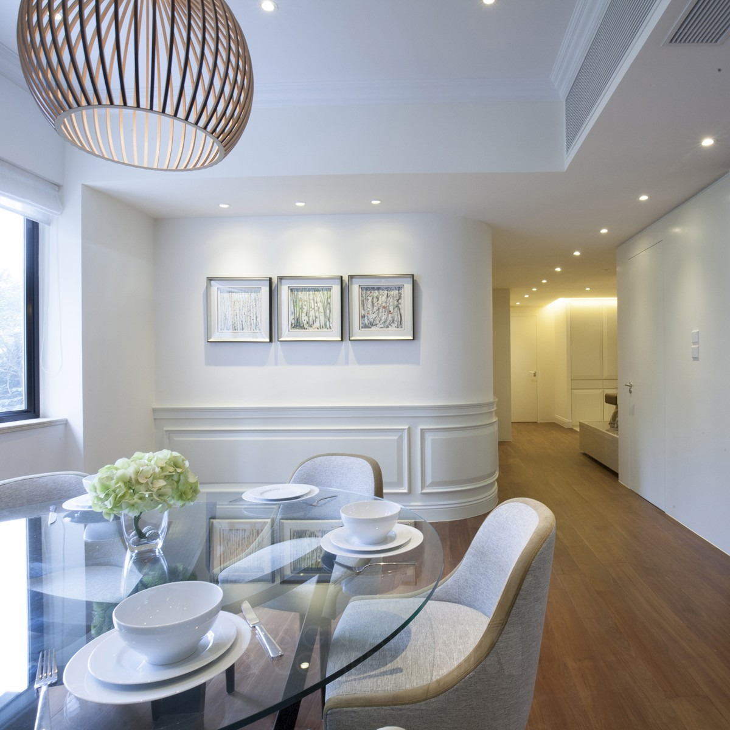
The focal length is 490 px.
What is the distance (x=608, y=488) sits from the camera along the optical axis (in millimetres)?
4867

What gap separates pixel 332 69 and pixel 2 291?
7.85ft

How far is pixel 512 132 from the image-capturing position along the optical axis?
3.13 meters

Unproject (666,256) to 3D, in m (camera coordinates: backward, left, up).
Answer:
(-3.99, -2.44, 0.88)

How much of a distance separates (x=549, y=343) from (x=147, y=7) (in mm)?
9784

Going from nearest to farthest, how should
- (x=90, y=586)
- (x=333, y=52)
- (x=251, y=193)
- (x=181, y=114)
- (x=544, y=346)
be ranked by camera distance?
(x=90, y=586) < (x=181, y=114) < (x=333, y=52) < (x=251, y=193) < (x=544, y=346)

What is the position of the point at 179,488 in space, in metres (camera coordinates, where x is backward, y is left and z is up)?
(-1.34, 0.51, -0.34)

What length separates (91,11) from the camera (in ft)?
3.78

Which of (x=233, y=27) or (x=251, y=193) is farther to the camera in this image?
(x=251, y=193)

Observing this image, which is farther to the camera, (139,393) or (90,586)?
(139,393)

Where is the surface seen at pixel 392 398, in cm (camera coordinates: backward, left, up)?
(-401, -22, -27)

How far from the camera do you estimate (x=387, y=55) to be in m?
2.79

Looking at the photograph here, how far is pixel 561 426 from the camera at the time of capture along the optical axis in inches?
368

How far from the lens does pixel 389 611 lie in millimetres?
1113

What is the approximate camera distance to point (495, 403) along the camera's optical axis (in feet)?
14.2

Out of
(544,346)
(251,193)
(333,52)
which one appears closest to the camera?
(333,52)

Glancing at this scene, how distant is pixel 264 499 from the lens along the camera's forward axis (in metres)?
1.92

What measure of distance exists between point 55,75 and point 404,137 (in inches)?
92.6

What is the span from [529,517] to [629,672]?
1254 millimetres

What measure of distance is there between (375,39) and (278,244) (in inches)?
69.5

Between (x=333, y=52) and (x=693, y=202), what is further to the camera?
(x=693, y=202)

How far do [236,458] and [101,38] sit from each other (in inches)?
130

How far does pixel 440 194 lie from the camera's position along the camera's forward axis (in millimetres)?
3529
